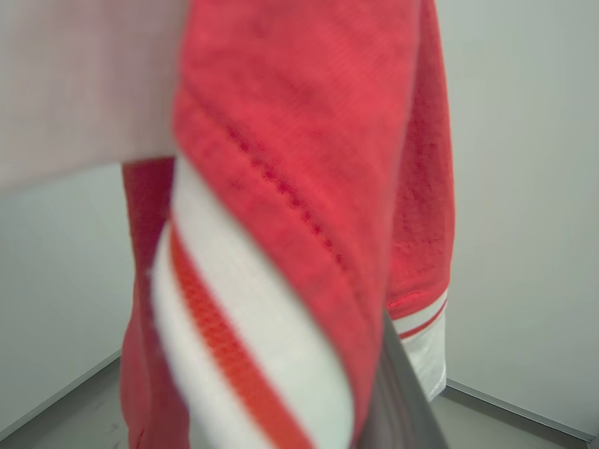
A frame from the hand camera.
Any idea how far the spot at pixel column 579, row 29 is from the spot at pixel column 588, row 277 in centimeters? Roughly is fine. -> 36
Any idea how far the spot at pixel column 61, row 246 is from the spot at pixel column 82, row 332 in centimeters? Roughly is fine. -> 18
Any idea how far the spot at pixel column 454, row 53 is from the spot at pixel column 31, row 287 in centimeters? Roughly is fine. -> 74
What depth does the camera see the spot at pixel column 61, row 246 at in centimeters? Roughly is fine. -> 52
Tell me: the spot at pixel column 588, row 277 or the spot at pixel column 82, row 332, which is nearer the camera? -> spot at pixel column 588, row 277
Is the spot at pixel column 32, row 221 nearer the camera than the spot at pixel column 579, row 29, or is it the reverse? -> spot at pixel column 579, row 29
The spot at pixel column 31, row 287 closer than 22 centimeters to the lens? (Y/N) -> N
